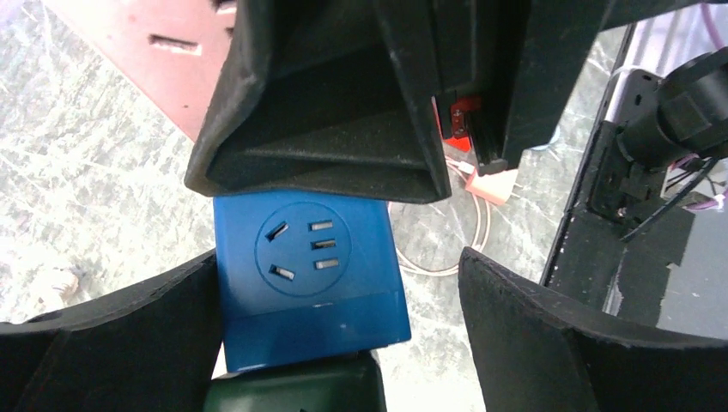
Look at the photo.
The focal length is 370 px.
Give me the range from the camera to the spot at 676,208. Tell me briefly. Estimated at 41.2 cm.
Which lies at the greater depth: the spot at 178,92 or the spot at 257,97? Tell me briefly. the spot at 178,92
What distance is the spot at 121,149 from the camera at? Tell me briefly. 41.6 cm or so.
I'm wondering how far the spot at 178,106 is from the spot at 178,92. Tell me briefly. approx 0.5 cm
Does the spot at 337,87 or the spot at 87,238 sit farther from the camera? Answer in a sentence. The spot at 87,238 is farther.
